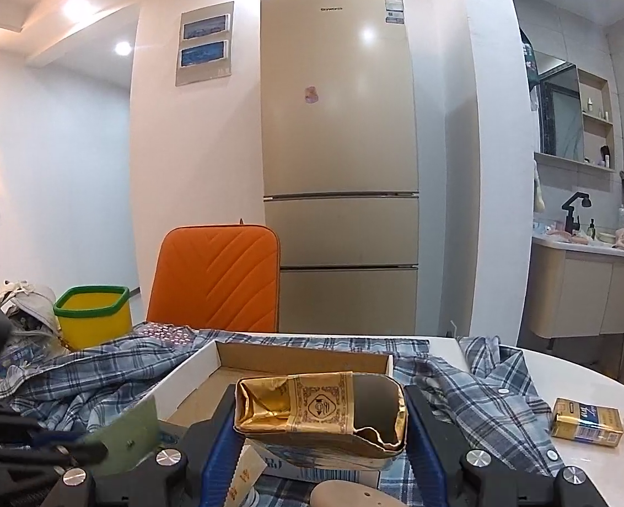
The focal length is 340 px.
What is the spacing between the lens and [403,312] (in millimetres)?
1146

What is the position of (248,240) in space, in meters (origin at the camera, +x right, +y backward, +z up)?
(-0.125, -0.669, 0.027)

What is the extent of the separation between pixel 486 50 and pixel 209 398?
1.424 meters

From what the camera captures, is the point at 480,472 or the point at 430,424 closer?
the point at 480,472

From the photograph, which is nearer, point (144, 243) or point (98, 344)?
point (98, 344)

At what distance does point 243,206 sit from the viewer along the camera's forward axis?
5.477 ft

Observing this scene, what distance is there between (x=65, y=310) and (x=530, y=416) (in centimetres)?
66.5

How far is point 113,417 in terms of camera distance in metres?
0.317

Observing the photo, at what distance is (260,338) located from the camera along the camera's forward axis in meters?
0.543

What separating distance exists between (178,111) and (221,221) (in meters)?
0.673

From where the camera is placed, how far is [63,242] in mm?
2393

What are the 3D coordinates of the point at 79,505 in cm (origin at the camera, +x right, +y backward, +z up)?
(-5.5, -4.7, -5.5)

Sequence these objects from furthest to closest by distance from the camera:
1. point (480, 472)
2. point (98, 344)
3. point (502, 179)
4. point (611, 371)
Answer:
point (611, 371), point (502, 179), point (98, 344), point (480, 472)

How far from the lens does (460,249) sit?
54.06 inches

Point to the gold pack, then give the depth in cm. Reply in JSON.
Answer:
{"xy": [318, 412], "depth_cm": 9.0}

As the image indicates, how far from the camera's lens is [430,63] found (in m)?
1.469

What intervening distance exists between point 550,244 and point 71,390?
1.525m

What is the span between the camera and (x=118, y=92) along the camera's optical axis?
2940mm
